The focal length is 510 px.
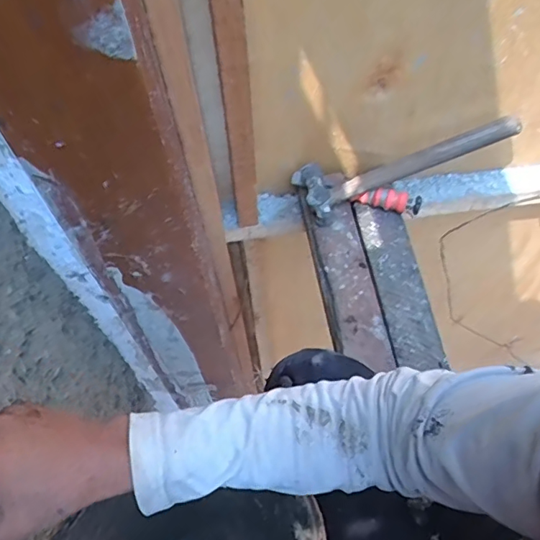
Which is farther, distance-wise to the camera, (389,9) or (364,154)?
(364,154)

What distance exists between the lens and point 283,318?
1335mm

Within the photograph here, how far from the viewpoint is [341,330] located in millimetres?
724

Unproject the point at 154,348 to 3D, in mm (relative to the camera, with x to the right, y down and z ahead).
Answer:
(-212, 145, 945)

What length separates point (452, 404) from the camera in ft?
1.152

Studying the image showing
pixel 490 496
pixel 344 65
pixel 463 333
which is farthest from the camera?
pixel 463 333

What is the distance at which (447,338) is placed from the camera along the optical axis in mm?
1395

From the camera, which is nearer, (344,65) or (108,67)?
(108,67)

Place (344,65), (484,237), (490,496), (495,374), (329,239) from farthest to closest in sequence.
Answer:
(484,237) → (329,239) → (344,65) → (495,374) → (490,496)

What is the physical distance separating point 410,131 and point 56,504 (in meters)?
0.703

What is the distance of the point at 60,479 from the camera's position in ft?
1.113

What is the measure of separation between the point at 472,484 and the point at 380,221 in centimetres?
52.8

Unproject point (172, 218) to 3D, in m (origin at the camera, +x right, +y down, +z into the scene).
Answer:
(-0.122, -0.064, 0.646)

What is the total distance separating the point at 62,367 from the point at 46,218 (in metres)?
0.209

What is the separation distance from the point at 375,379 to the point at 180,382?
2.502 feet

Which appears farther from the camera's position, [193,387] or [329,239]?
[193,387]

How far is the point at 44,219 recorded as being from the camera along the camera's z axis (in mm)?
619

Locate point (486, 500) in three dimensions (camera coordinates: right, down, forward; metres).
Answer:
(0.136, 0.145, 0.316)

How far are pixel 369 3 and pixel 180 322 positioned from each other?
55.3cm

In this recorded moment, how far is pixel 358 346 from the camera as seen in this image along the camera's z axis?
0.715 m

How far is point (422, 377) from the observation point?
39.2 cm

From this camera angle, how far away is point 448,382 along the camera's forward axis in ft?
1.199

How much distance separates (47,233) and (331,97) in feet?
1.384
